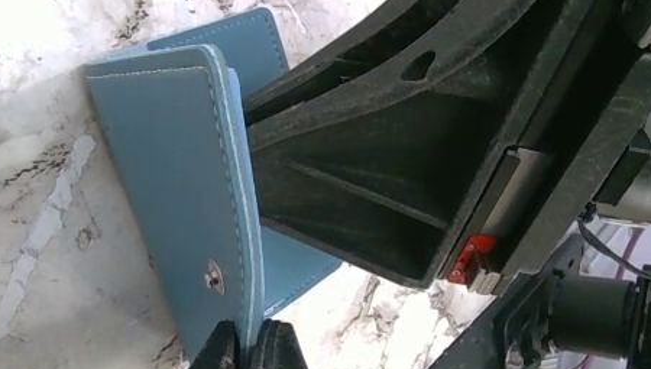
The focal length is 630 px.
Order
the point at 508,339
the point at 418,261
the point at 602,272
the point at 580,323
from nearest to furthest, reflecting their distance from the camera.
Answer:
the point at 418,261
the point at 508,339
the point at 580,323
the point at 602,272

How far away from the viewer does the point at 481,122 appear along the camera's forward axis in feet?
0.513

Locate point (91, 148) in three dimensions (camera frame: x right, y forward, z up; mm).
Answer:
(-67, 176, 10)

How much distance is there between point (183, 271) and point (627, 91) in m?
0.115

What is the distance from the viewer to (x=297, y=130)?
0.547 feet

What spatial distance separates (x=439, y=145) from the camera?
0.547 ft

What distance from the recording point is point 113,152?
0.177 meters

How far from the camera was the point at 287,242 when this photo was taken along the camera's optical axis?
22.0 centimetres

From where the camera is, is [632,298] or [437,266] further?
[632,298]

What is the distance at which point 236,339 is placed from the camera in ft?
0.409

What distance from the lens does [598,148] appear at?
14.6cm

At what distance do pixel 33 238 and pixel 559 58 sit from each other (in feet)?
0.443

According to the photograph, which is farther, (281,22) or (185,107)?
(281,22)

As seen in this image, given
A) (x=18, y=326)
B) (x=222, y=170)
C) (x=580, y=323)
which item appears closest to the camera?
(x=222, y=170)

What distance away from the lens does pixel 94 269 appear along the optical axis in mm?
177

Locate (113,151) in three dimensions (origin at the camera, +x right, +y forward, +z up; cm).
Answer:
(-6.0, 17.5, 0.9)

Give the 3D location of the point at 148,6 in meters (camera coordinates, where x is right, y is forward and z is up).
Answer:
(-0.054, 0.192, 0.053)

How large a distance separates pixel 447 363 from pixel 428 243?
225 millimetres

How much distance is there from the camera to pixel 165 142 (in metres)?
0.147

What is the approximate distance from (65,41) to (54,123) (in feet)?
0.074

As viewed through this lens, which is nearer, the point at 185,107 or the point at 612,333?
the point at 185,107

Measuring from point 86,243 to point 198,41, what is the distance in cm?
7.3

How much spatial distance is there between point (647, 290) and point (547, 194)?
0.358 meters
